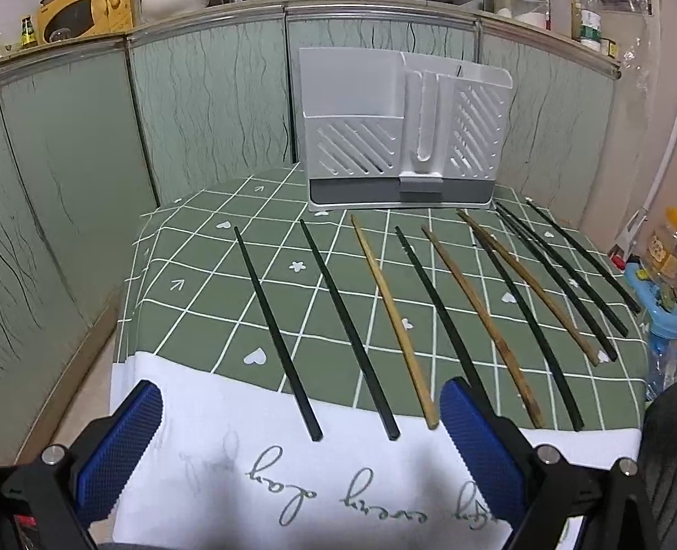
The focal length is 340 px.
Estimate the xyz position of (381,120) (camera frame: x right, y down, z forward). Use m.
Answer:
(0.048, -0.162, 0.325)

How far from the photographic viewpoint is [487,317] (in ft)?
0.83

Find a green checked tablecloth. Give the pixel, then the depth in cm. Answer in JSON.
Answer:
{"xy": [212, 278], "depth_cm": 28.5}

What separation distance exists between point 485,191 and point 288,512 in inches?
15.91

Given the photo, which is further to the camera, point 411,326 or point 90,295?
point 90,295

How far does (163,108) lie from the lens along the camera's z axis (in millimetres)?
759

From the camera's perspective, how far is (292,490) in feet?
0.49

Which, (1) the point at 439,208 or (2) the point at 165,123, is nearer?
(1) the point at 439,208

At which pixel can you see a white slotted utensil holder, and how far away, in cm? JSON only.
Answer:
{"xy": [401, 131], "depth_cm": 33.5}

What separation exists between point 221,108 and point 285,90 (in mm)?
177

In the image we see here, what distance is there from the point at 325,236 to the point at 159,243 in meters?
0.18

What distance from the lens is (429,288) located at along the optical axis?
0.28 meters

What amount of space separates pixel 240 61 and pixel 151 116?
0.31m

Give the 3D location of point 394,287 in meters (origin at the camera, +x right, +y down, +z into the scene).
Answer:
(0.048, 0.010, 0.284)

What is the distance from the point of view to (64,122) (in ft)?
1.65

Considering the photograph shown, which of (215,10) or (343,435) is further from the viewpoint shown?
(215,10)

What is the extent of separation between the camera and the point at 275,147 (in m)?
0.83

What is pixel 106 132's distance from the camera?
25.95 inches

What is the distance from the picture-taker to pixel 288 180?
0.45 metres
